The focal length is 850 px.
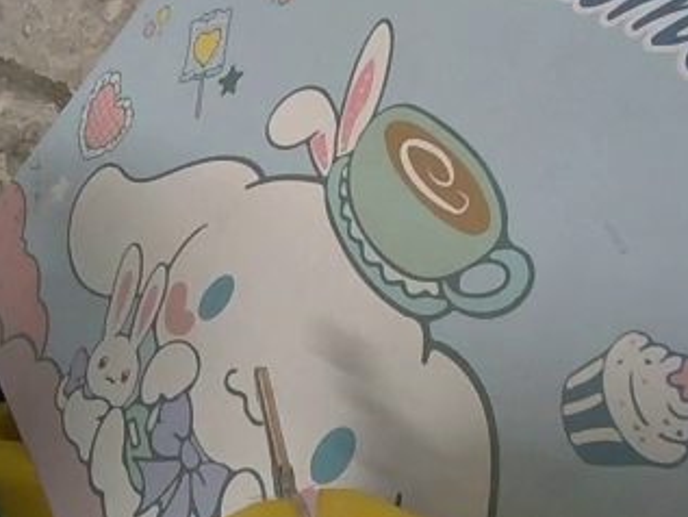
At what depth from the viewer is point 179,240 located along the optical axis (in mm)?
162

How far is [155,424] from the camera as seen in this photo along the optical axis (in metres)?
0.15

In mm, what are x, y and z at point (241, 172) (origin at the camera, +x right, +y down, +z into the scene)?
(-19, -16, 158)

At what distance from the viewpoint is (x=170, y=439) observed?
143 mm

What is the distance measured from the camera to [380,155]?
13.9cm

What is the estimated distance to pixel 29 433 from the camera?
0.16 metres

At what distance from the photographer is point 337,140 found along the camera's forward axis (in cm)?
14.7

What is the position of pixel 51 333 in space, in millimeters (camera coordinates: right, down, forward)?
(-61, 16, 174)

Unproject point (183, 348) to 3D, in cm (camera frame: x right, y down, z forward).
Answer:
(-2.8, 1.6, 14.9)

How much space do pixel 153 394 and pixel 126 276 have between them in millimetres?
28

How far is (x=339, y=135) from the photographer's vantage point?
0.15 m

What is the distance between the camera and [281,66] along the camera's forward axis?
16.3 cm

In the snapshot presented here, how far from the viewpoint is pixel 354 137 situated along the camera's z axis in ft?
0.47
